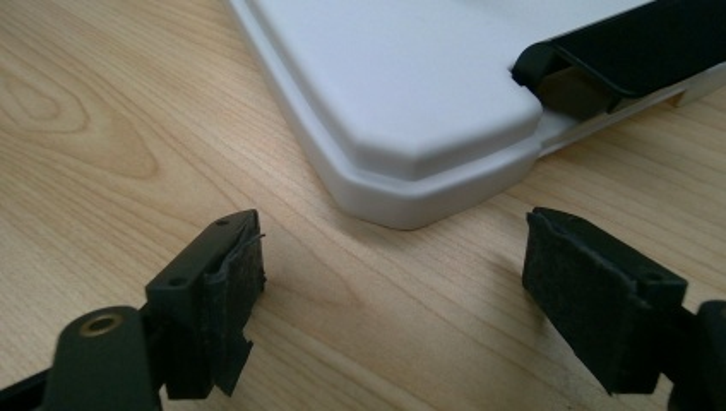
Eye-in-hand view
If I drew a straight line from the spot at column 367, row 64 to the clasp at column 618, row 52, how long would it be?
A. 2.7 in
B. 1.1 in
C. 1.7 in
A
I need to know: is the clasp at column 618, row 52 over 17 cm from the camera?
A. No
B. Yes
A
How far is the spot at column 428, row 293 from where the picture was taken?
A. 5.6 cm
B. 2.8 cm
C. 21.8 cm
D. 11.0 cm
D
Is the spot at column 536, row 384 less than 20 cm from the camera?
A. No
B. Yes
B
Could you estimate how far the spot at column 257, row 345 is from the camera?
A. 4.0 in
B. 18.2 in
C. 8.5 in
A
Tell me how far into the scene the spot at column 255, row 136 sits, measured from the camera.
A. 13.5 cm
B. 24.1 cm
A
